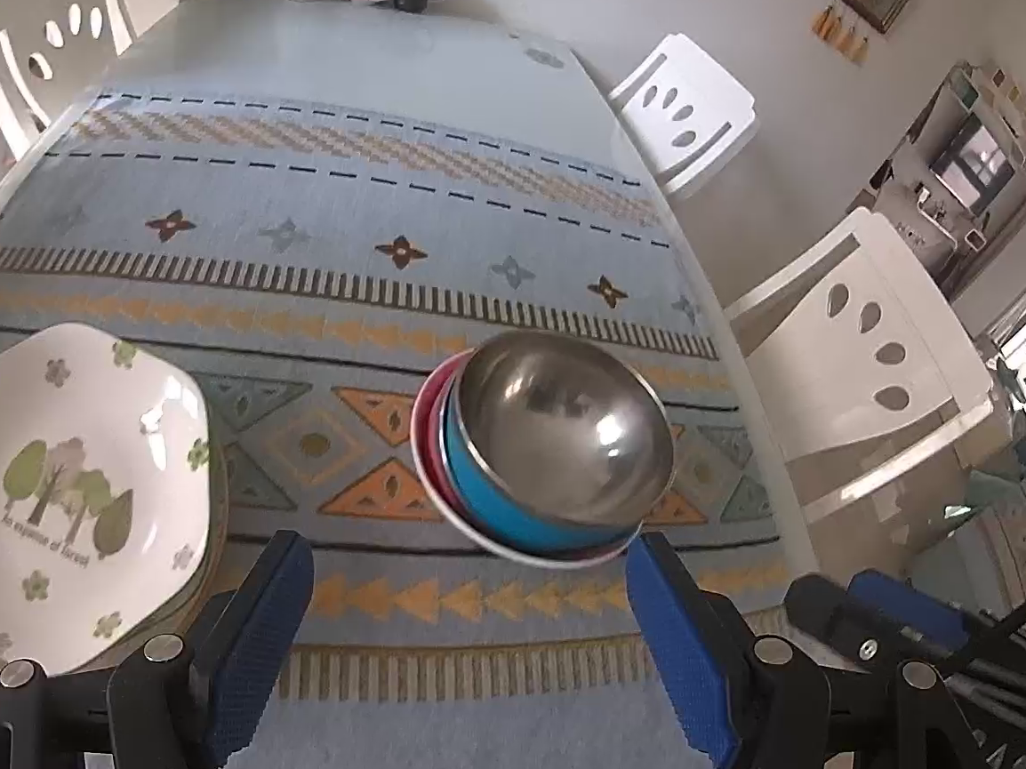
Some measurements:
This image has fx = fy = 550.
1. To reach the plates at 60,488, does the bowls at 549,457 need to go left or right, judging by the image? Return JSON.
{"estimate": "left"}
2. Would the robot find the bowls at 549,457 too wide for its fingers, which open to 10 cm? Return JSON.
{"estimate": true}
